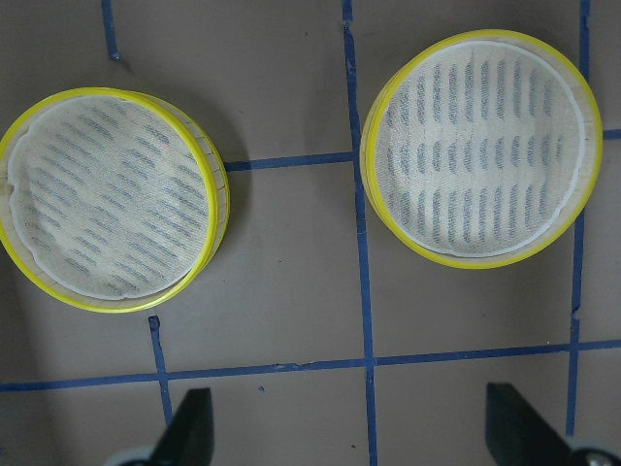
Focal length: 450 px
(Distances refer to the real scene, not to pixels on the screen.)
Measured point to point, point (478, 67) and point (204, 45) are 27.2 cm apart.
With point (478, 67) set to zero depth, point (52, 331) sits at 8.5 cm.
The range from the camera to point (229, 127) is 47.1 cm.
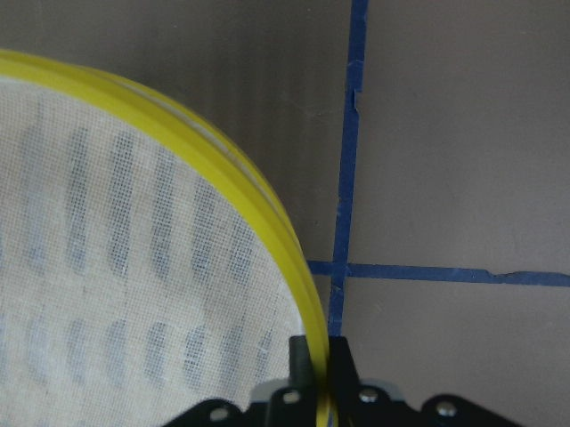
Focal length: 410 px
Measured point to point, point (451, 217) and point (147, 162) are 20.5 cm apart.
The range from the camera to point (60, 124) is 14.5 cm.
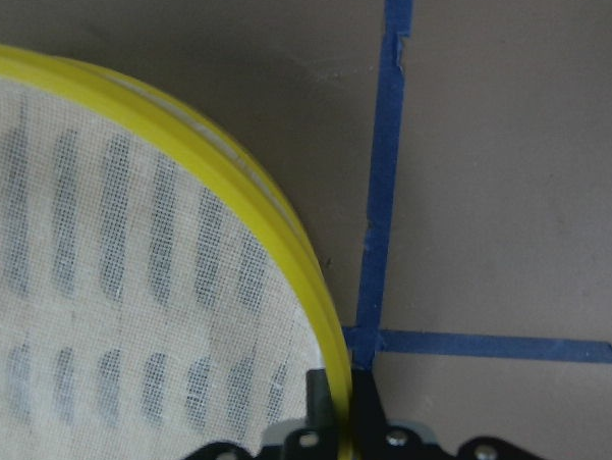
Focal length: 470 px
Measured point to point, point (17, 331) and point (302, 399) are 10.8 cm apart.
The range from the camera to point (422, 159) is 17.8 cm.
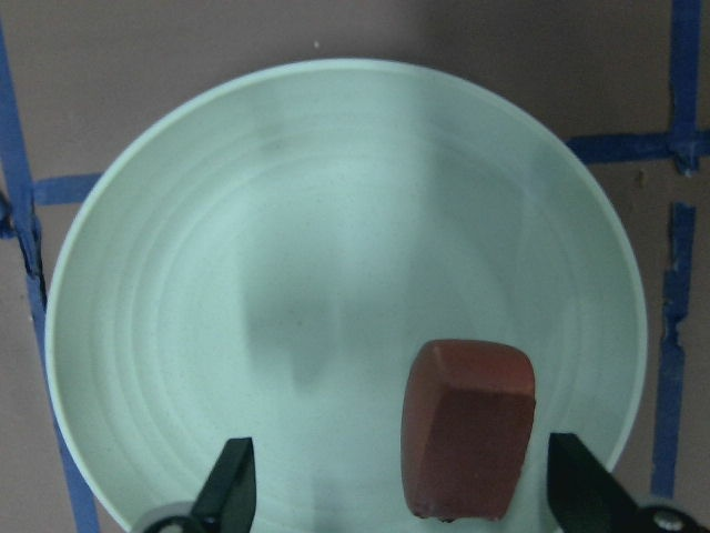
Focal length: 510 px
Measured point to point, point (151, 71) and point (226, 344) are 10.1 cm apart.
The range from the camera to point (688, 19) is 17.5 cm.
